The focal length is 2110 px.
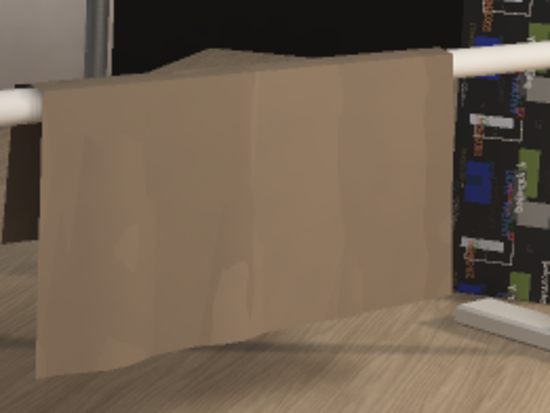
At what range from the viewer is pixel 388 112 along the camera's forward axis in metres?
1.000

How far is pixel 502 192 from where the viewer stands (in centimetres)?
126.0

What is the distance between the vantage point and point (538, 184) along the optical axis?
4.105 feet

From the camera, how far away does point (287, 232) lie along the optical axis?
37.92 inches

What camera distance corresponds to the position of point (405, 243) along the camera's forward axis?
1.019 meters

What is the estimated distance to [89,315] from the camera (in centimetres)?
89.1

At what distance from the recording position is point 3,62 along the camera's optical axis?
8.183ft

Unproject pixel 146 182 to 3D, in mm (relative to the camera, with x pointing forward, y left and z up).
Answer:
(902, 54, 10)

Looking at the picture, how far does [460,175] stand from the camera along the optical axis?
1.267 metres

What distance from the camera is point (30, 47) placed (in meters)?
2.503
